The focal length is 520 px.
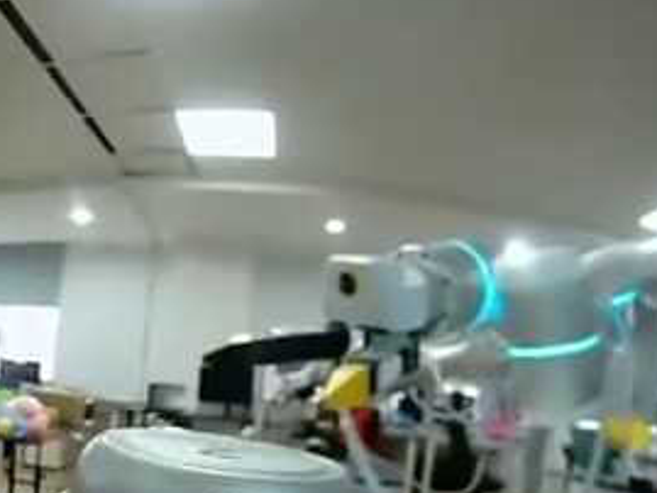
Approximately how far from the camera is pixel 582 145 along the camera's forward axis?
3.159 meters

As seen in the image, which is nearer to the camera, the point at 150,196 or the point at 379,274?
the point at 379,274

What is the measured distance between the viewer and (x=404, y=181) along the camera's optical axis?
4.028 metres

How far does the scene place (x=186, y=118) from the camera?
3.124 meters

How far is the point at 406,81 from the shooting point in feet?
9.188

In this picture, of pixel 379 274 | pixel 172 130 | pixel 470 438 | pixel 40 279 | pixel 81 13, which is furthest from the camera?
pixel 40 279

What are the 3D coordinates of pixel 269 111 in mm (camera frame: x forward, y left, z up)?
(3153, 322, 852)

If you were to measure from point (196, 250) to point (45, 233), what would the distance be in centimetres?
155.1

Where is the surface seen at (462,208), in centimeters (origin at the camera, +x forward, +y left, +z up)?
(437.9, -115.8, 36.6)

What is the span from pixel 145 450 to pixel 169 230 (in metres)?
5.024

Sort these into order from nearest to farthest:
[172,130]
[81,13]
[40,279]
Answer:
[81,13], [172,130], [40,279]

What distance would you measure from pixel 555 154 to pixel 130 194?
129.41 inches

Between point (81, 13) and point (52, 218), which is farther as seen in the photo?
point (52, 218)

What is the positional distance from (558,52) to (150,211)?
138.75 inches

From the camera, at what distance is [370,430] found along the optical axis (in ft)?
13.745

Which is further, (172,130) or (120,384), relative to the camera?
(120,384)

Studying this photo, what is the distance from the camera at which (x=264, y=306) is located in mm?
4897

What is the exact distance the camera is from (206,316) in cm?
476.4

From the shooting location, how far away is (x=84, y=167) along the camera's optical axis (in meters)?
3.736

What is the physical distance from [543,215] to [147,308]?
3748mm

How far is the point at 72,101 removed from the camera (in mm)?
2819

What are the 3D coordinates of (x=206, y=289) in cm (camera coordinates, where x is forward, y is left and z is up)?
(484.5, 116.1, -40.2)

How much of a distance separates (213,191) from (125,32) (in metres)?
1.947
